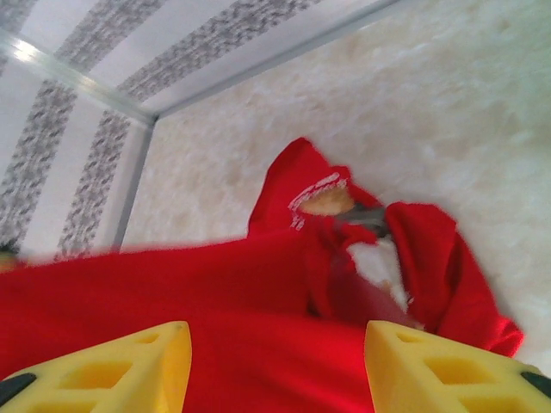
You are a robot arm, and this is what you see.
- Estimate the true distance between the spot at pixel x=374, y=359 and the spot at pixel x=312, y=183. (in cm) Reply in plain English.
- Looks like 32.2 centimetres.
- Between the spot at pixel x=120, y=155 and the spot at pixel x=511, y=390, what's the distance (cm)? Reply in plain English.
- Close to 92.1 centimetres.
- Checking: how far is the spot at pixel x=312, y=183 from my camera right now (cm)? Reply in plain English.
- Somewhere near 40.0 centimetres.
- the depth at the spot at pixel x=170, y=55 (cm)? Reply in plain English.
- I'd estimate 67.1 centimetres.
- dist the spot at pixel x=111, y=105 to the spot at pixel x=488, y=282 (cm)? Reply in plain English.
- I'd say 86.5 centimetres.
- Quick one: the spot at pixel x=488, y=282 or the spot at pixel x=511, y=390, which is farther out from the camera? Reply in plain English.
- The spot at pixel x=488, y=282, I'd say.
- depth from camera for the spot at pixel x=374, y=359
(in cm) Reply in plain English.
- Roughly 8.6 centimetres.
- Can you tell how far the spot at pixel x=120, y=155 is from the camera (cm)? Reply in plain English.
- Close to 85.2 centimetres.
